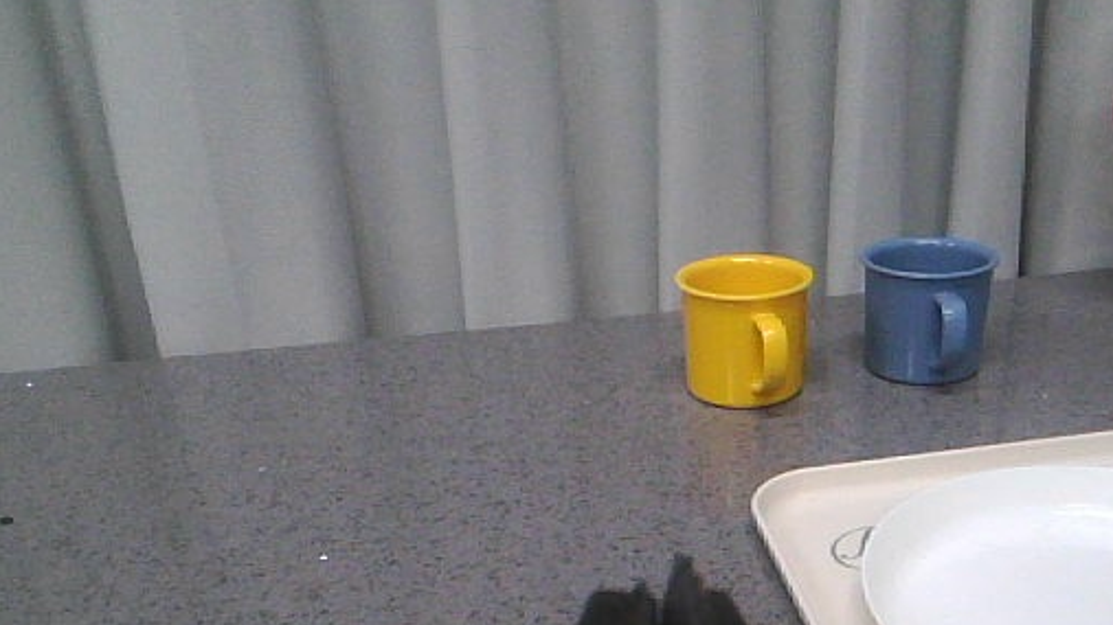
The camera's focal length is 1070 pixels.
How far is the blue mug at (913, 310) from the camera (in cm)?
58.9
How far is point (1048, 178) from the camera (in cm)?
77.5
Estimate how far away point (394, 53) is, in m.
0.675
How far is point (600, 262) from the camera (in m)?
0.749
